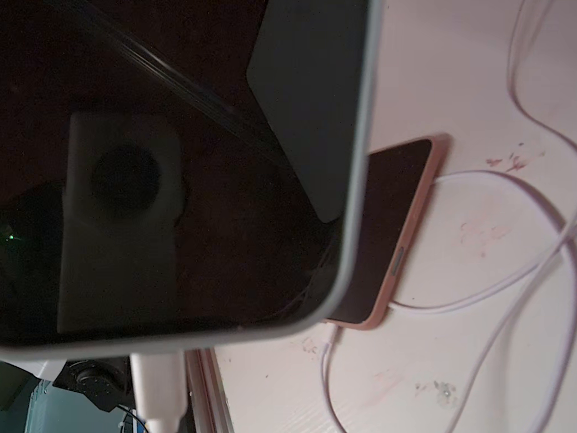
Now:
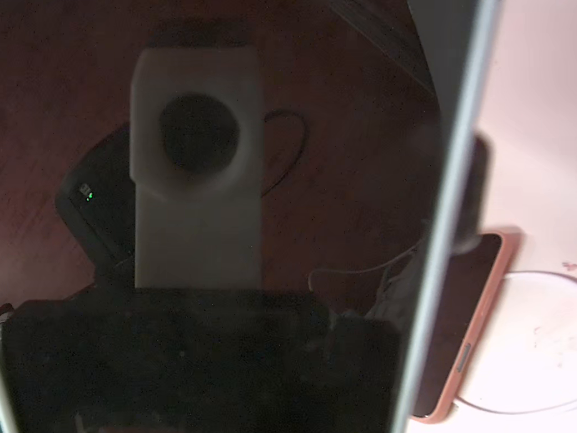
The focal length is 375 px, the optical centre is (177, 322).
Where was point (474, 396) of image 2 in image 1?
[407, 297]
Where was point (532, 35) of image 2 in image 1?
out of view
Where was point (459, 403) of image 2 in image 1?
[393, 306]
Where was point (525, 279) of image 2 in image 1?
[453, 181]
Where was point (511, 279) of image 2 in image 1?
[440, 182]
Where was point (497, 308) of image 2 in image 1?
[428, 211]
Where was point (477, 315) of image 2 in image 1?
[409, 218]
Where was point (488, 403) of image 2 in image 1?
[419, 301]
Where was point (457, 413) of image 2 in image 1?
[392, 315]
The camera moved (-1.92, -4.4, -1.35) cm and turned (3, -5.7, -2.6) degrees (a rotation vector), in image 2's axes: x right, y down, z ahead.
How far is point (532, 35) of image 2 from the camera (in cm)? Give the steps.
In image 1: out of view, so can't triangulate
Estimated depth ~ 35.0 cm
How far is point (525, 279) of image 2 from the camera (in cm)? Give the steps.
In image 1: (453, 181)
Lens distortion: small, but non-square pixels can throw off triangulation
Estimated depth ~ 27.1 cm
